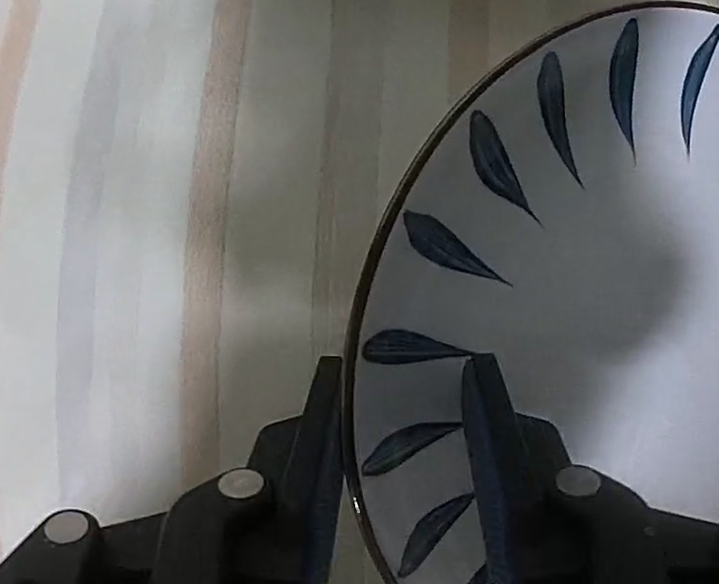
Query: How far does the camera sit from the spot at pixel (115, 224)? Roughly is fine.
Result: Maybe 17 centimeters.
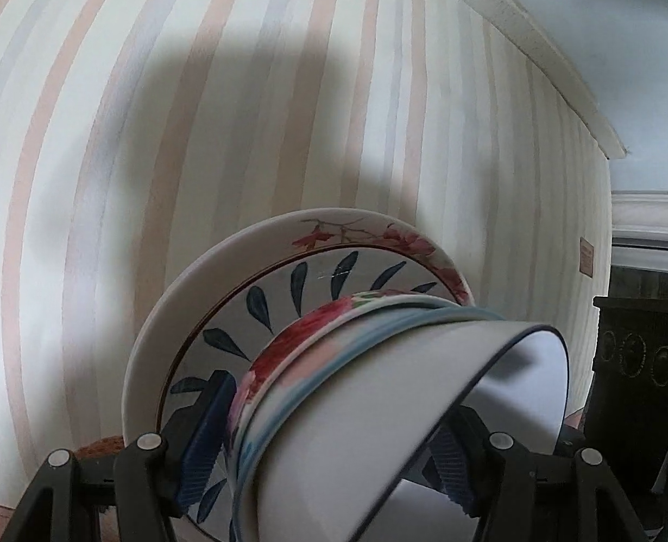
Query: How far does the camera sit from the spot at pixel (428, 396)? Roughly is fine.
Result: Maybe 6 centimeters.
